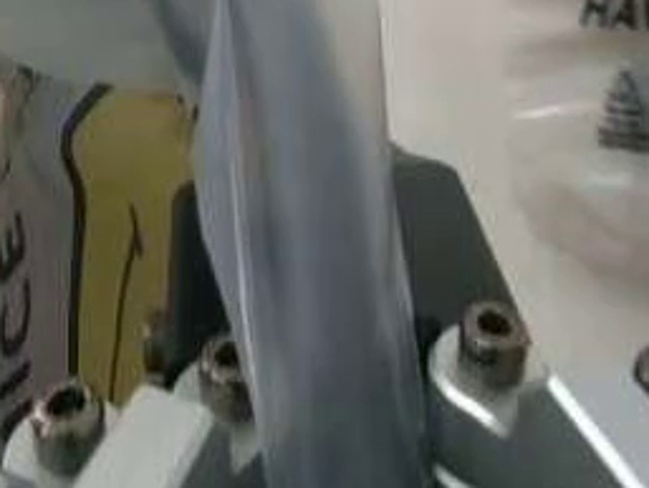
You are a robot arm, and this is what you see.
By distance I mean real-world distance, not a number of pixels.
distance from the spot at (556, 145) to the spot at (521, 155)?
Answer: 26 mm
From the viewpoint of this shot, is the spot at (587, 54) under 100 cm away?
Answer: yes
